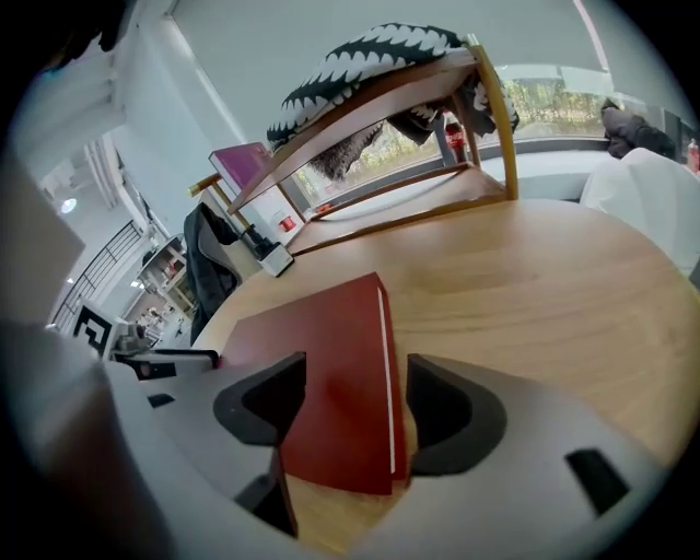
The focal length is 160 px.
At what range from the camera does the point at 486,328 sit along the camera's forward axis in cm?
10.7

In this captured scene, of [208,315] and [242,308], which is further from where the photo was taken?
[208,315]

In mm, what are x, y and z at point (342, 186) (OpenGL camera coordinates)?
(-77, 544, -940)

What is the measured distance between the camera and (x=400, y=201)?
0.473 m

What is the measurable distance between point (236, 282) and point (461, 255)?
839 millimetres

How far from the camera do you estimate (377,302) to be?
0.146 m

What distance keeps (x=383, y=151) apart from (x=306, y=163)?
430 mm

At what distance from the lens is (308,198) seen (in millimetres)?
1074

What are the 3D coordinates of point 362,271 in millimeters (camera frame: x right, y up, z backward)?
(11, 5, -242)

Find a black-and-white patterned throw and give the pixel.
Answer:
[372, 61]

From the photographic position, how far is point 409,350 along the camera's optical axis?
0.417 ft

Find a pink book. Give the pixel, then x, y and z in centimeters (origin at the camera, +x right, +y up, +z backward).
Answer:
(246, 164), at (-32.4, 33.0, -38.5)

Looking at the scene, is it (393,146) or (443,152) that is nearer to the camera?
(443,152)

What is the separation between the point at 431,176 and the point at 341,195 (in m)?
0.600

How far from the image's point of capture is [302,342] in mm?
149

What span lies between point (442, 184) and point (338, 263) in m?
0.378

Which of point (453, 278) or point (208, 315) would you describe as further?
point (208, 315)

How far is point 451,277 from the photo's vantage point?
0.160 m

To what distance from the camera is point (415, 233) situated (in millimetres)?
252
